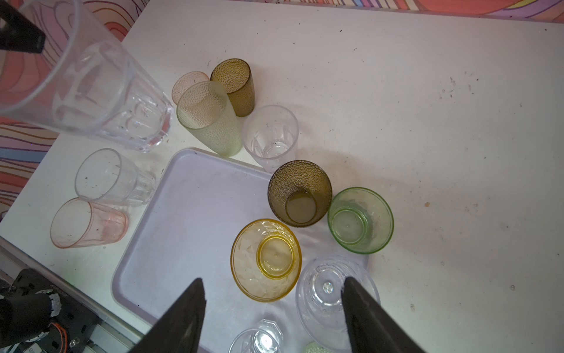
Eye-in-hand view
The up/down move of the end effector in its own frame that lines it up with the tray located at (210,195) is 4 in down.
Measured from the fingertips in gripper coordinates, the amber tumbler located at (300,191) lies 2 in to the right, 3 in down and 9 in forward.
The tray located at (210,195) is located 11 in from the end effector's fingertips.
